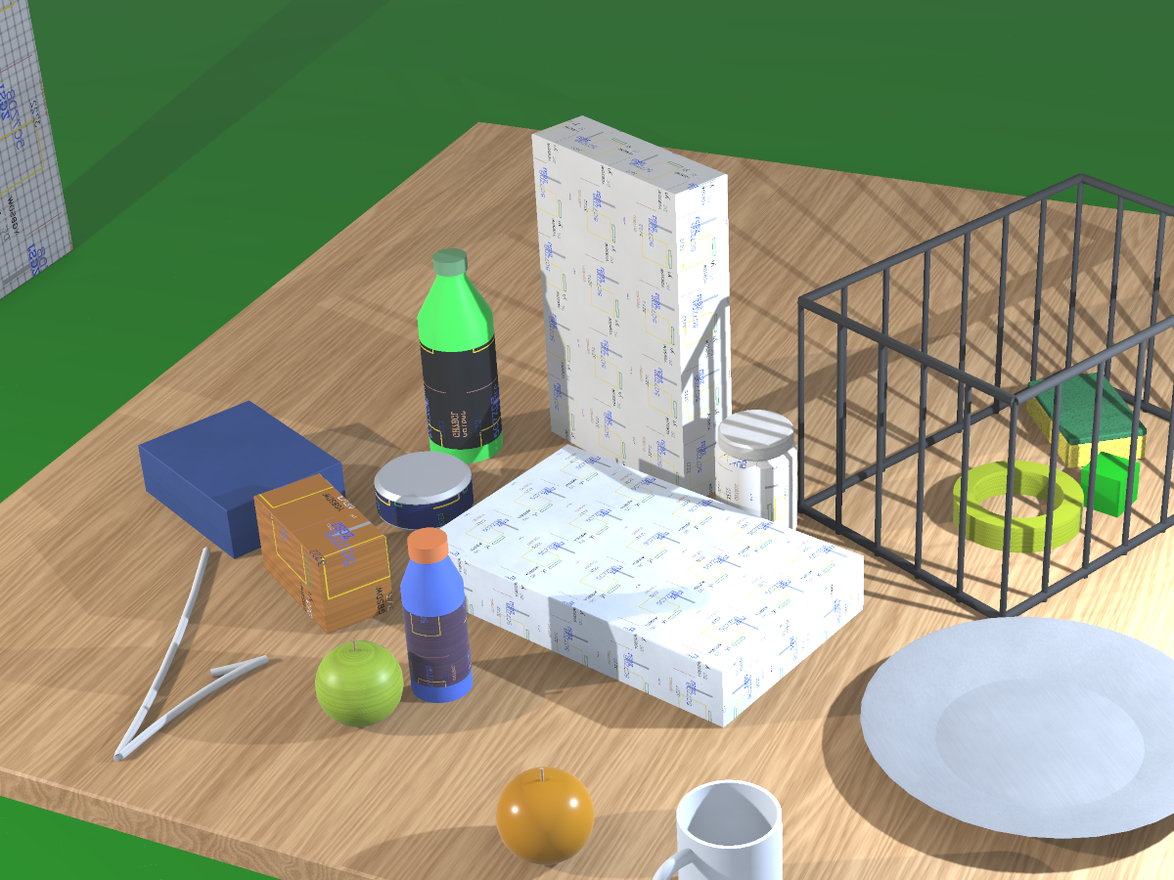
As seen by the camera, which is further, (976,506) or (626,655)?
(976,506)

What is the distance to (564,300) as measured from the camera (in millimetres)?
1955

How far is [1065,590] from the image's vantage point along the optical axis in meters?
1.793

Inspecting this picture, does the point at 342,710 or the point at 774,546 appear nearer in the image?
the point at 342,710

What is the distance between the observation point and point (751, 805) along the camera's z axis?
148.9 cm

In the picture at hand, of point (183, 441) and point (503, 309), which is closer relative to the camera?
point (183, 441)

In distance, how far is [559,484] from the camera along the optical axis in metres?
1.871

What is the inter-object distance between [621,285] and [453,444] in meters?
0.236

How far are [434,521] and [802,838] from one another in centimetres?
50.1

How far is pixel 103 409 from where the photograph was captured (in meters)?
3.765

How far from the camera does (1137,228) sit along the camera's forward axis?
2.362 metres

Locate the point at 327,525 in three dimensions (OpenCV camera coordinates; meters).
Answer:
(-0.211, 0.069, 1.797)

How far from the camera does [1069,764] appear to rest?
1.598m

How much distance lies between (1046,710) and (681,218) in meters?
0.485

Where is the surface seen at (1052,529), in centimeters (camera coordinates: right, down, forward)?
(38.5, 7.4, 183.4)

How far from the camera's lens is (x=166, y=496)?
1961 mm

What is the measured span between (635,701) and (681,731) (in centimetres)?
5.2

